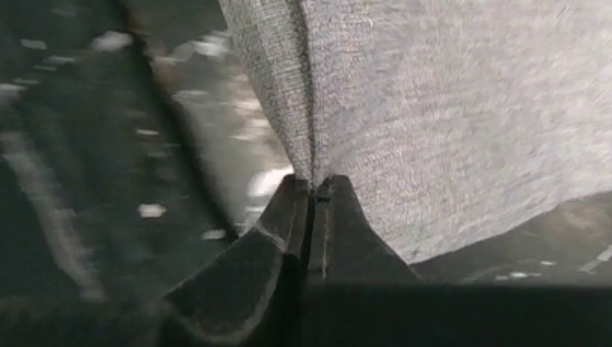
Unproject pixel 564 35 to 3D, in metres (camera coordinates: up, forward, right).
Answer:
(0.055, 0.253, 0.104)

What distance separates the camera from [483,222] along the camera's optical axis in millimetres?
255

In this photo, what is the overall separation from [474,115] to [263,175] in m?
0.10

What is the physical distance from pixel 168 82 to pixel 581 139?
0.18 meters

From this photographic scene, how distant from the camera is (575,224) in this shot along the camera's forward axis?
28.1cm

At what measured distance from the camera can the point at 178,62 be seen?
285 millimetres

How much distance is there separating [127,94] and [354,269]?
0.732 ft

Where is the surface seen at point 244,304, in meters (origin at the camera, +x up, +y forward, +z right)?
(-0.015, 0.078, -0.007)

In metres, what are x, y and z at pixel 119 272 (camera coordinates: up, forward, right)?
(-0.044, 0.308, -0.084)

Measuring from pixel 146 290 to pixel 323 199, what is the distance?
202 mm

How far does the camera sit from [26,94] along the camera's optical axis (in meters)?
0.30

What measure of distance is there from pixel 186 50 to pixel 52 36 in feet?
0.20

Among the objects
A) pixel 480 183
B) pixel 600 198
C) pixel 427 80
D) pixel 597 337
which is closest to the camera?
pixel 597 337

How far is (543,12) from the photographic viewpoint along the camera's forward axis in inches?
9.86

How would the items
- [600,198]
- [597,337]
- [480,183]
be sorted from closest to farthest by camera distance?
[597,337], [480,183], [600,198]

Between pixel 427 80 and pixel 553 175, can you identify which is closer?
pixel 427 80

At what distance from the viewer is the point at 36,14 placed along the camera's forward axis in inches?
11.37

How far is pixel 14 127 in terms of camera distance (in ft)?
0.98

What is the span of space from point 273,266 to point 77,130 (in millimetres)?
229

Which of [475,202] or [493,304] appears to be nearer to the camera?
[493,304]

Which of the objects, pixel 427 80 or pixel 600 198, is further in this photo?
pixel 600 198

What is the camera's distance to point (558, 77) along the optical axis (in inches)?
10.09

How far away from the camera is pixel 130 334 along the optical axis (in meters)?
0.03
